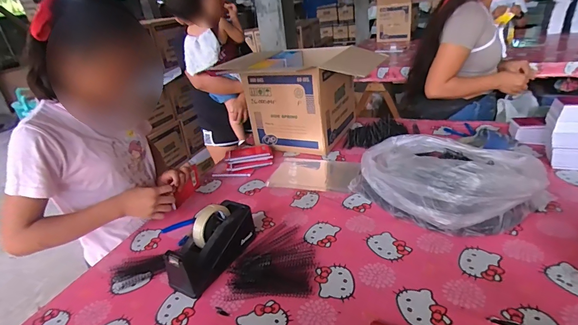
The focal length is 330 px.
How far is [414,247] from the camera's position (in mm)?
711

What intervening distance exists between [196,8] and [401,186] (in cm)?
143.3

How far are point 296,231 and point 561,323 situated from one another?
0.505 metres

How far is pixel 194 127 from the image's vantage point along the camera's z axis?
8.427ft

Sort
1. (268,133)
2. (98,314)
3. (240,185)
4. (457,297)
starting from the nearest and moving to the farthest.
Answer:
(457,297)
(98,314)
(240,185)
(268,133)

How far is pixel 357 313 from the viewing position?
58.7 centimetres

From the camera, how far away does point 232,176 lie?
109.2 centimetres

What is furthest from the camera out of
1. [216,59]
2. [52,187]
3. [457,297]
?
[216,59]

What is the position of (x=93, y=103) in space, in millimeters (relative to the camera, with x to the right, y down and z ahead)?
(-500, -152, 858)

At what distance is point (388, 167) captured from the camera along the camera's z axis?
872mm

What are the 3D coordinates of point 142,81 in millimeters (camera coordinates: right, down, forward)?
(-440, -244, 1003)

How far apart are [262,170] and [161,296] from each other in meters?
0.529

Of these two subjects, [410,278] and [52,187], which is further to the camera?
[52,187]

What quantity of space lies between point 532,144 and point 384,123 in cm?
45.5

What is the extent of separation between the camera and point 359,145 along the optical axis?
1.180 meters

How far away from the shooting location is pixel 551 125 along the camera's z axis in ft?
2.960

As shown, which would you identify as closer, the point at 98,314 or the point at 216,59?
the point at 98,314

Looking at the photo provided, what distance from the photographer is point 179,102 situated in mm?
2457

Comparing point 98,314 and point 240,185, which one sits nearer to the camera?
point 98,314

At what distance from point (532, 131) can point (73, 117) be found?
127.7cm

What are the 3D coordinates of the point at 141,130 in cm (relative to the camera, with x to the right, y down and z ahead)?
(-46.5, -10.1, 105.7)

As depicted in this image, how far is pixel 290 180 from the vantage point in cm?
114.8

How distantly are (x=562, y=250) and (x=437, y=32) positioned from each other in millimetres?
914
